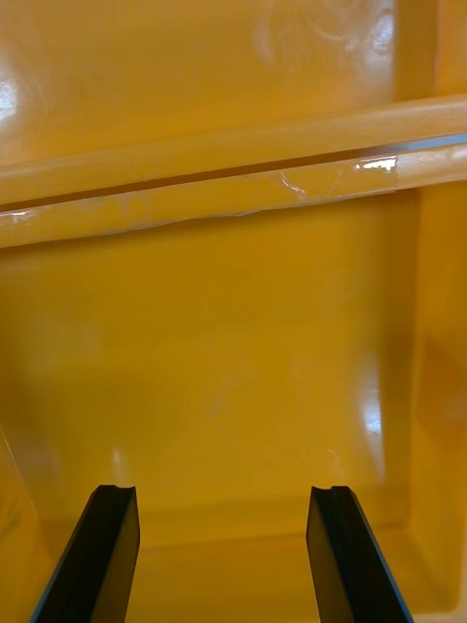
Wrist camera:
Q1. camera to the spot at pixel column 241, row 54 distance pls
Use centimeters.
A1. I'd estimate 20.0 centimeters.

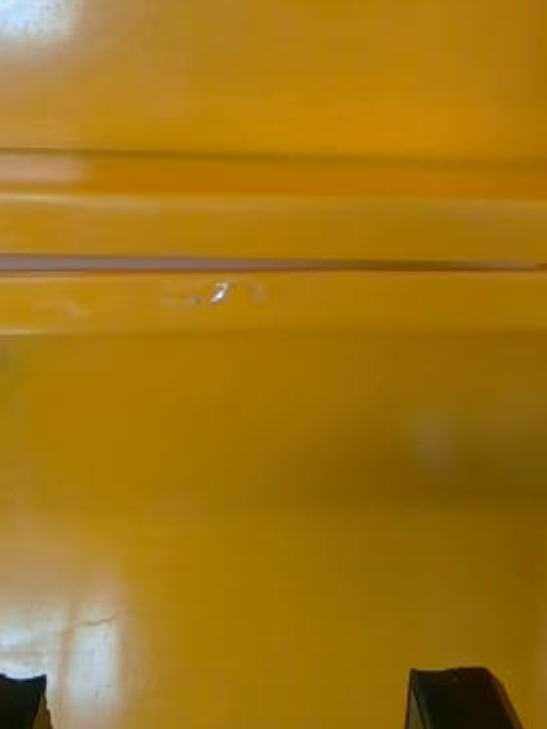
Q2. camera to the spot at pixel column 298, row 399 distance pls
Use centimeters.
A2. I'd estimate 26.7 centimeters.

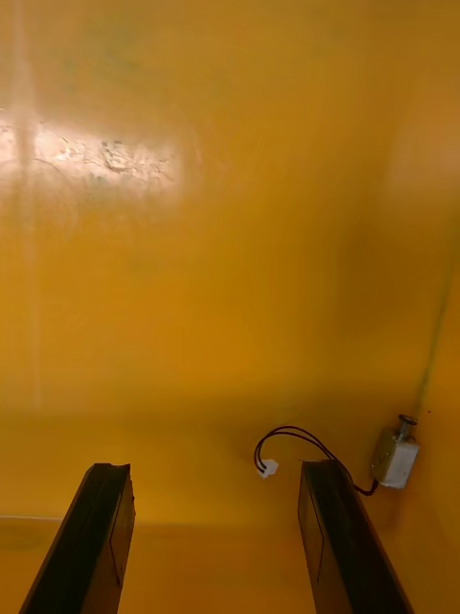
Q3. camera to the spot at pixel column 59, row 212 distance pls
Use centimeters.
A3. I'd estimate 12.8 centimeters.

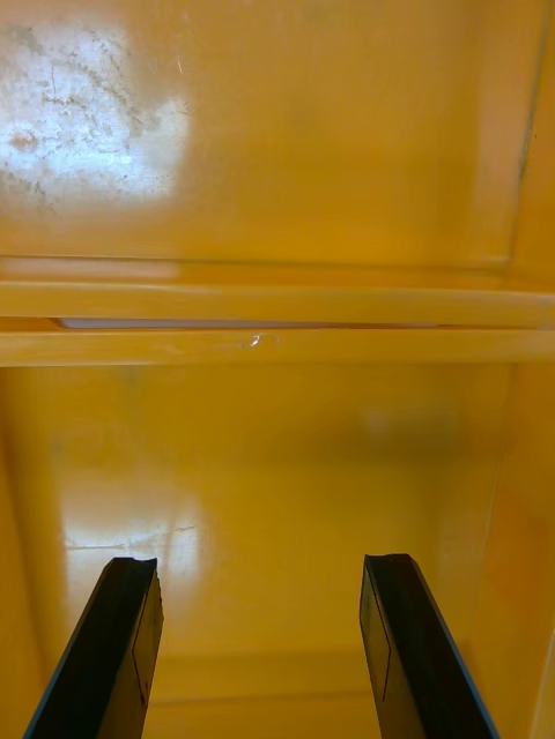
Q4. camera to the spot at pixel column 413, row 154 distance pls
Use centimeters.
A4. I'd estimate 23.2 centimeters.

